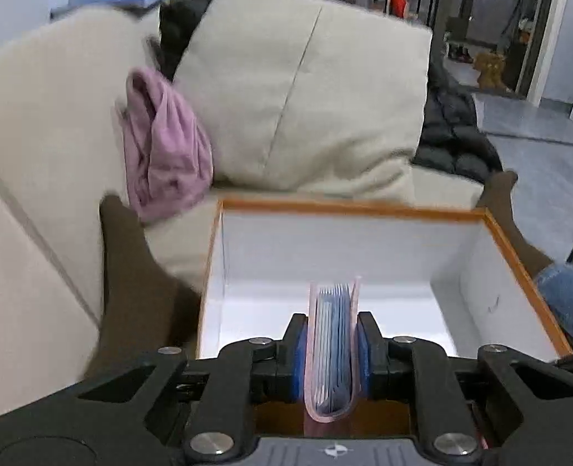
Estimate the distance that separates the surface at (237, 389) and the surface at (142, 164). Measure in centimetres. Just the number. 58.0
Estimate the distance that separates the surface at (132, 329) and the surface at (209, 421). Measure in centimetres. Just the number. 34.4
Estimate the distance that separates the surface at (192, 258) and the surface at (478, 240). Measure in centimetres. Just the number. 34.6
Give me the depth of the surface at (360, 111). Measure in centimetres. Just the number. 65.4
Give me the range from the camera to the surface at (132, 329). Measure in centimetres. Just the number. 37.8
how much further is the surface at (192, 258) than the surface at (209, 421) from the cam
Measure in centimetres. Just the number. 44.7
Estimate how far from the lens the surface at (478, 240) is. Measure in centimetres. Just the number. 44.7
